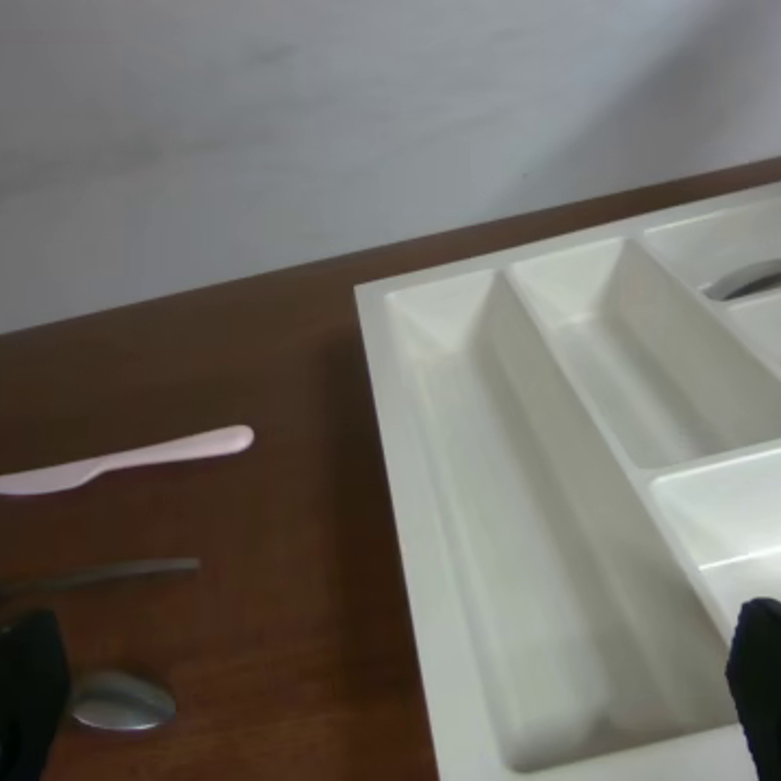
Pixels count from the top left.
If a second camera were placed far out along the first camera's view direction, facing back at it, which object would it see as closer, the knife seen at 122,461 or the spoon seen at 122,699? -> the knife
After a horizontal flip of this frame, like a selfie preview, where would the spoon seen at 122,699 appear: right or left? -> right
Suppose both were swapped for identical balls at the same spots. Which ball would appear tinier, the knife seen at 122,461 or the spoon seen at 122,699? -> the knife
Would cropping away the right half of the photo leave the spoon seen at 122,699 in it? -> yes
